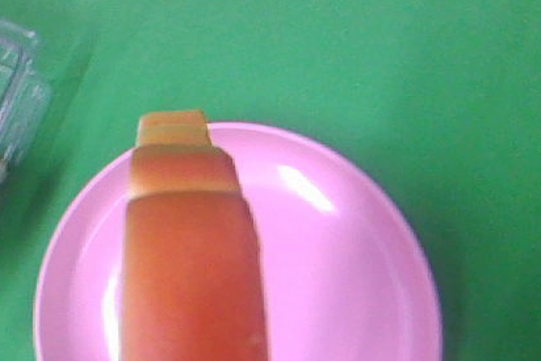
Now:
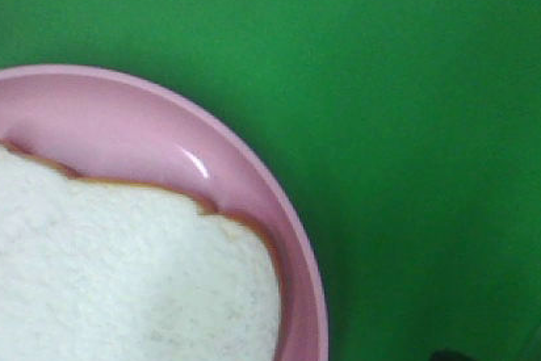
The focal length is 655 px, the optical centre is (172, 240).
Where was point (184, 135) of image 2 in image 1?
[305, 162]
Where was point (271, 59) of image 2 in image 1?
[371, 100]
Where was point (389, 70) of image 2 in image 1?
[471, 95]
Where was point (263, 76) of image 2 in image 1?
[366, 114]
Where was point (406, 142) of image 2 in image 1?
[494, 149]
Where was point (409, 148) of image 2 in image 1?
[497, 154]
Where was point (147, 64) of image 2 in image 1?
[274, 117]
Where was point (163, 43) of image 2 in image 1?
[285, 101]
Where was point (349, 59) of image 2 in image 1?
[436, 92]
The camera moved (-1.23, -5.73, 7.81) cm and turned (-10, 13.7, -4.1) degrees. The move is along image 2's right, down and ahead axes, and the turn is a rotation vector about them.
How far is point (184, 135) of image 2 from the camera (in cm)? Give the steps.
In image 1: (305, 162)
Lens distortion: small
Corrected for the turn = (305, 162) rotated by (10, -13.7, 4.1) degrees = (158, 49)
Shift in y = 49 - 135 = -86 px
Pixels from centre = 49 - 240 = -191 px
Depth = (focal length * move down - pixels from centre * move ahead) / shift = (655 * (-5.73) - (-191) * 7.81) / (-86) = (-3753.15 - (-1491.71)) / (-86) = -2261.44 / (-86) = 26.3 cm
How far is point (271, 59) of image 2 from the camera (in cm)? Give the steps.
In image 1: (371, 100)
Lens distortion: small
Corrected for the turn = (371, 100) rotated by (10, -13.7, 4.1) degrees = (228, -7)
Shift in y = -7 - 59 = -66 px
Pixels from centre = -7 - 240 = -247 px
Depth = (focal length * move down - pixels from centre * move ahead) / shift = (655 * (-5.73) - (-247) * 7.81) / (-66) = (-3753.15 - (-1929.07)) / (-66) = -1824.08 / (-66) = 27.6 cm
